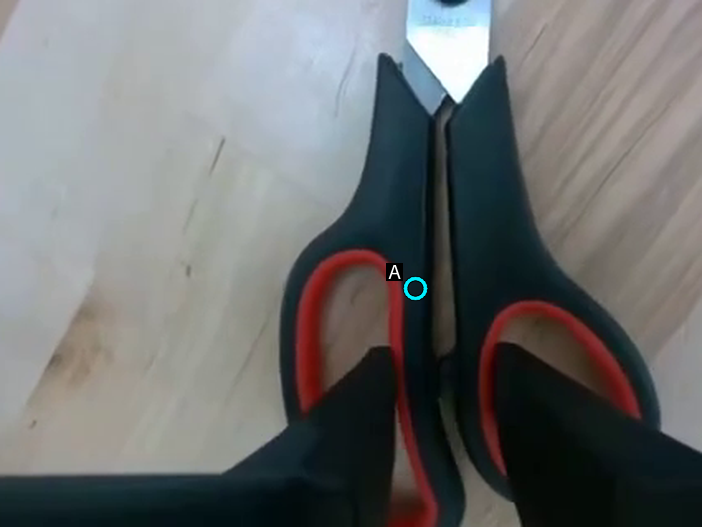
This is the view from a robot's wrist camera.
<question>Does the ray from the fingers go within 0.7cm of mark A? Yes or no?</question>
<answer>no</answer>
